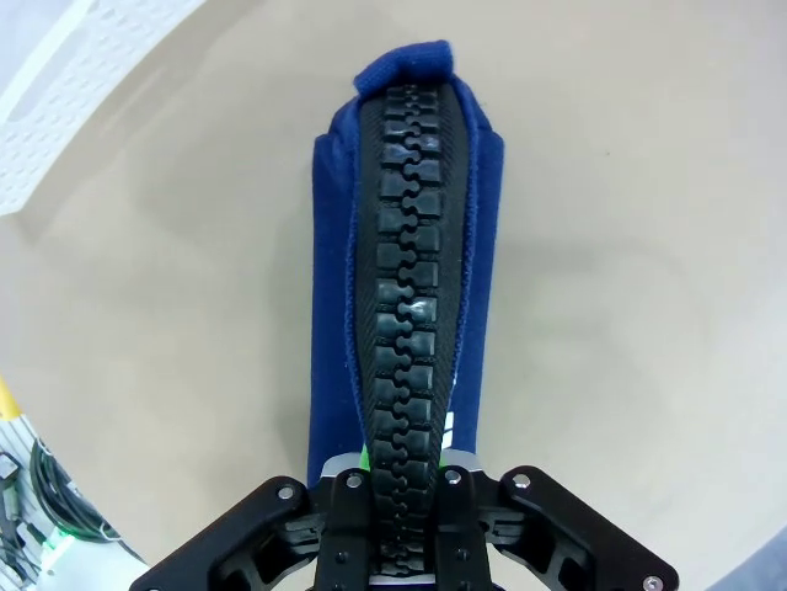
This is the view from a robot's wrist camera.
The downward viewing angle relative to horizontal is 78 deg.
